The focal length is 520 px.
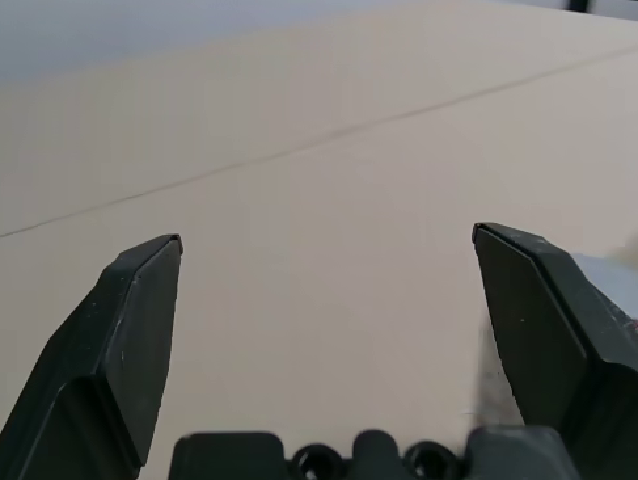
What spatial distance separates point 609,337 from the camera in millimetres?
81

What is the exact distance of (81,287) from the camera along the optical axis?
0.359m

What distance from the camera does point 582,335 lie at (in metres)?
0.082

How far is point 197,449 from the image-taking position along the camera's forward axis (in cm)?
6.4

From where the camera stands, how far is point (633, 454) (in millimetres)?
75

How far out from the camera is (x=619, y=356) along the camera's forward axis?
0.077 meters

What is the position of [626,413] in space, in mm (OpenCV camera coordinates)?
(44, 25, 76)

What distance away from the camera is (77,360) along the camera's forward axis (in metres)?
0.078

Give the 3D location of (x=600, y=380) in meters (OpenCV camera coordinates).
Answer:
(0.042, 0.021, 0.079)

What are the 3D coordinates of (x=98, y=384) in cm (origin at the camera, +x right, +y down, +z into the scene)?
(-3.3, 2.2, 7.7)

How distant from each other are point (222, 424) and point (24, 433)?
0.678ft

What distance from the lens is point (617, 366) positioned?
7.6cm

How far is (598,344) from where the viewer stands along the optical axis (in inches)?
3.13
